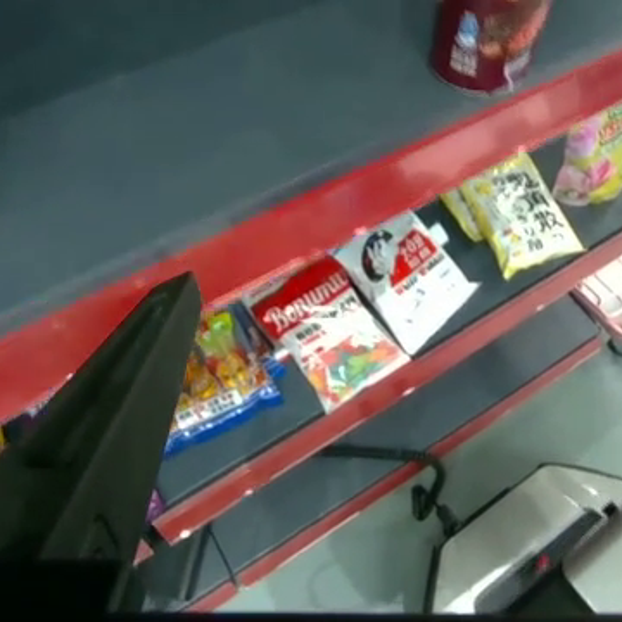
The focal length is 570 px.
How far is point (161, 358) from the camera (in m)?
0.10
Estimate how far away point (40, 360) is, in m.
0.28
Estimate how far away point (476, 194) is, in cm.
80.3
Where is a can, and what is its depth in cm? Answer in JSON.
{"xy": [486, 28], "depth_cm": 32.1}
